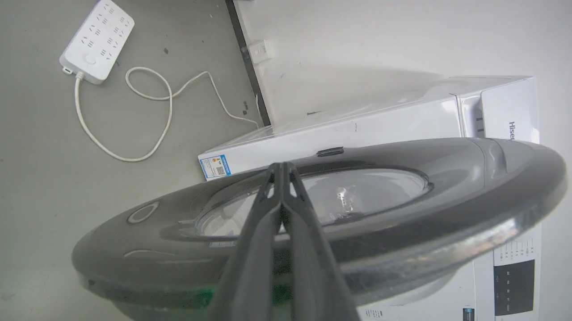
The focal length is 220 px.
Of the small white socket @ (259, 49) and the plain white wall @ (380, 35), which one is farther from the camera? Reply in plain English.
The small white socket, it's more distant.
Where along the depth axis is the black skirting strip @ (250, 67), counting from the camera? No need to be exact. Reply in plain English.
Looks like 1155 millimetres.
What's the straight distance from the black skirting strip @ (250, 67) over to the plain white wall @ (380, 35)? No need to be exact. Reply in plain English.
It's about 634 millimetres.
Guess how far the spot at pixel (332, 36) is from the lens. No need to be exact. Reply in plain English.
Its depth is about 978 millimetres.
